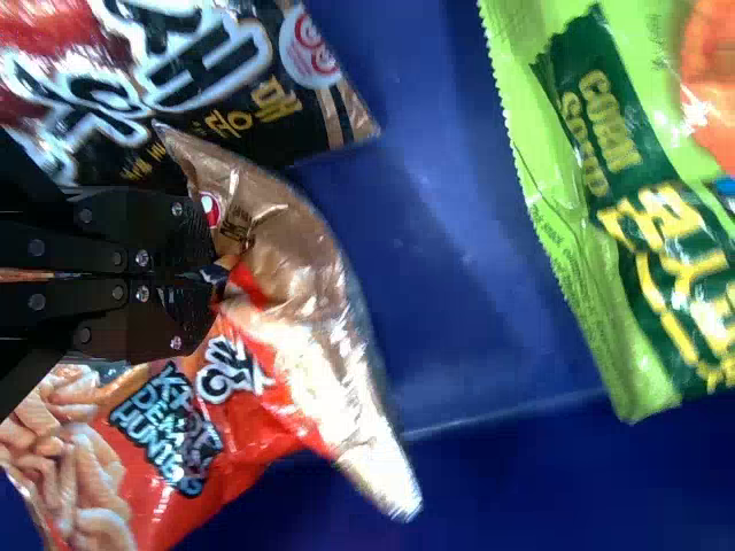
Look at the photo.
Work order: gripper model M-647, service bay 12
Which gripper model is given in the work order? M-647
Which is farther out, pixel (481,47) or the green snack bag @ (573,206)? Pixel (481,47)
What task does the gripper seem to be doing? Picking up a snack bag
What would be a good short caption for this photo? Robot gripper among colourful snack bags
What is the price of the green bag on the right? I can't tell its price from the photo.
